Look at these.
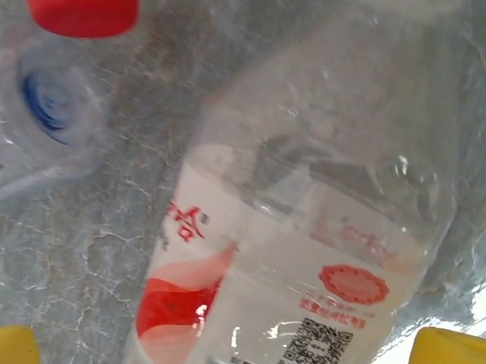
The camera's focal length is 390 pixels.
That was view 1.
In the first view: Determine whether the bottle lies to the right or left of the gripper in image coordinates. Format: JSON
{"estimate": "left"}

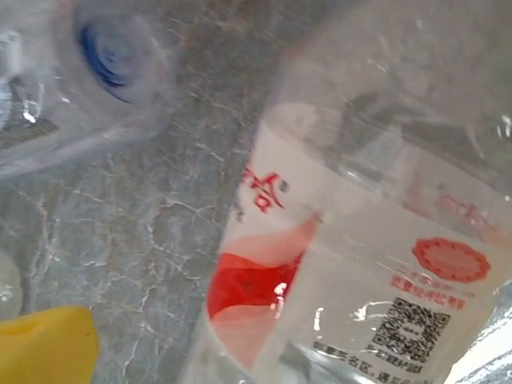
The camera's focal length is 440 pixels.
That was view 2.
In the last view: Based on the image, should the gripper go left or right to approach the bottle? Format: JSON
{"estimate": "left"}

